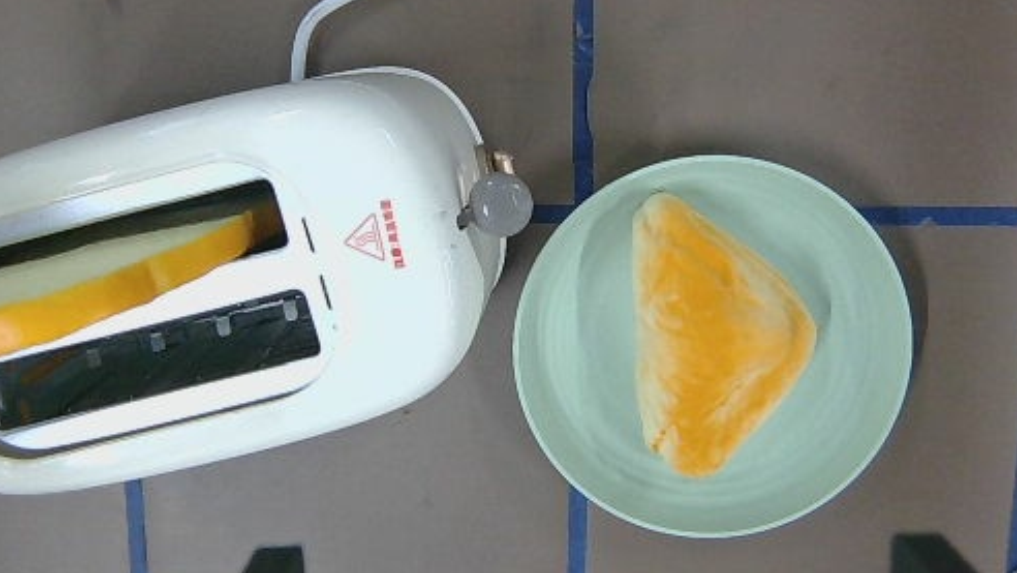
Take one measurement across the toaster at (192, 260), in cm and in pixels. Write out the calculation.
Physical size ≈ 12.9 cm
Endpoints: (154, 114), (242, 452)
Size in the image = sqrt((242 - 154)^2 + (452 - 114)^2) = 349 px
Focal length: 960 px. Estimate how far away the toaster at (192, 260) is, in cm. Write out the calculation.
Depth = focal length * physical size / size in the image = 960 * 12.9 / 349 = 35.5 cm
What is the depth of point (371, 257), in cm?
34.2
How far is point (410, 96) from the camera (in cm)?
39.1
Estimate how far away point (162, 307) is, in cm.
35.6
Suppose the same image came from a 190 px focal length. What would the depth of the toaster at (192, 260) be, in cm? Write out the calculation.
Depth = focal length * physical size / size in the image = 190 * 12.9 / 349 = 7.0 cm
